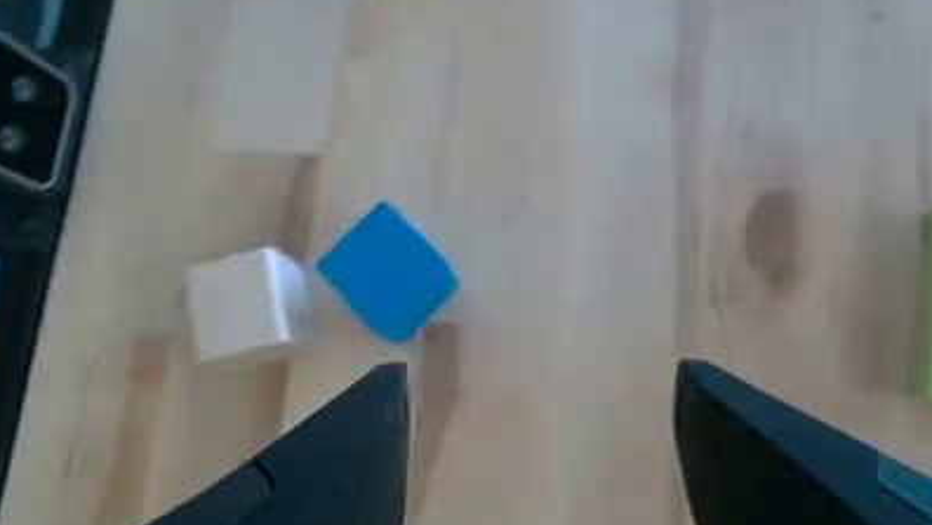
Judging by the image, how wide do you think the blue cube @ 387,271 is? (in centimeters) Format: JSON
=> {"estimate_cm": 3.6}
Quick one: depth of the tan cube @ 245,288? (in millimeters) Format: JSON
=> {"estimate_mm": 232}
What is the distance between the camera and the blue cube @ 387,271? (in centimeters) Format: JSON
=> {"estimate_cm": 23.1}
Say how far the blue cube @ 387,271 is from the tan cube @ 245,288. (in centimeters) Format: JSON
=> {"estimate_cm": 4.4}
